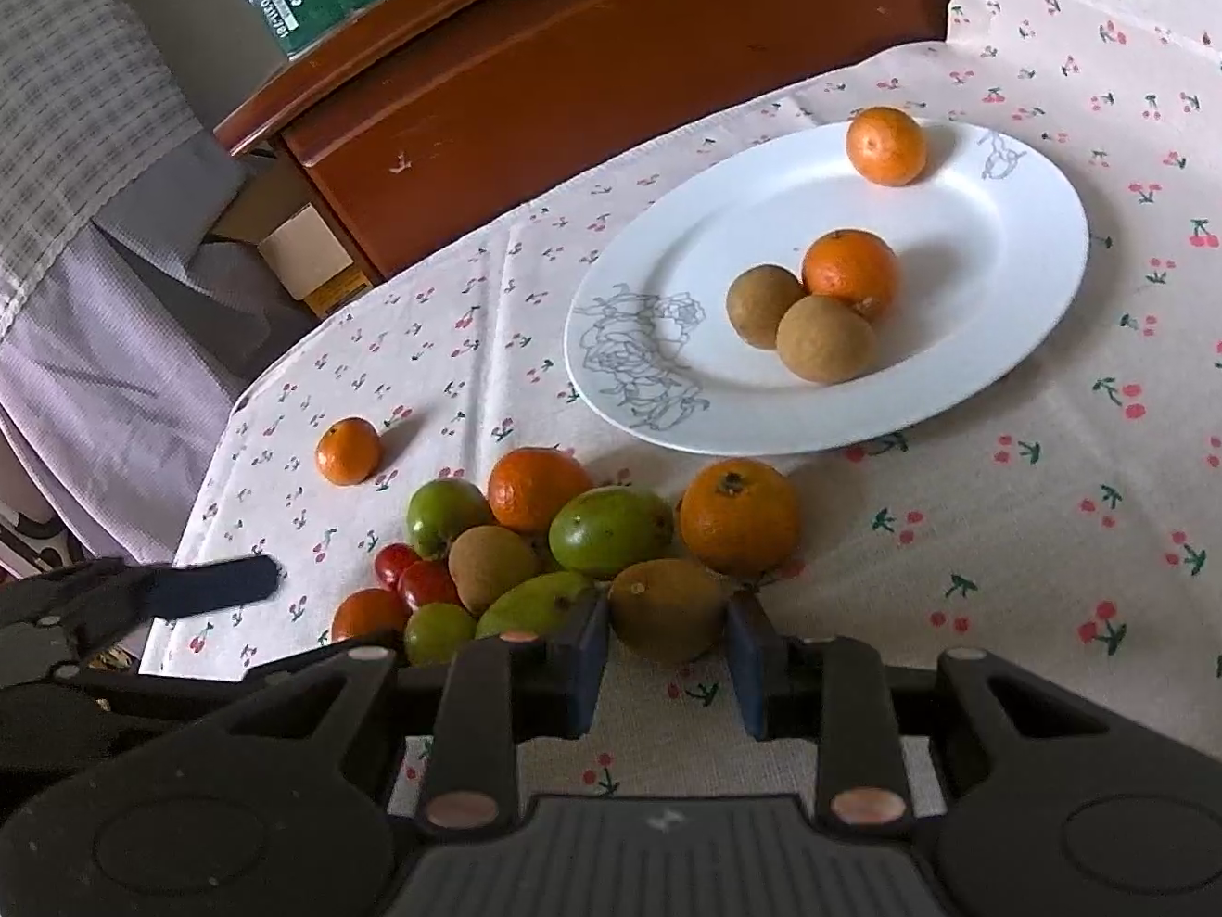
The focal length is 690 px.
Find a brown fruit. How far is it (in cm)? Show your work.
Pixel: (667, 610)
Edges: (653, 661), (677, 559)
Size in the image = √((677 − 653)² + (661 − 559)²) = 105 px
Actual size ≈ 2.3 cm
Depth = focal length × actual size / size in the image = 690 × 2.3 / 105 = 15.1 cm
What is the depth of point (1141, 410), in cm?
15.8
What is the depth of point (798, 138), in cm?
31.3
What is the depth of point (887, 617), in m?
0.156
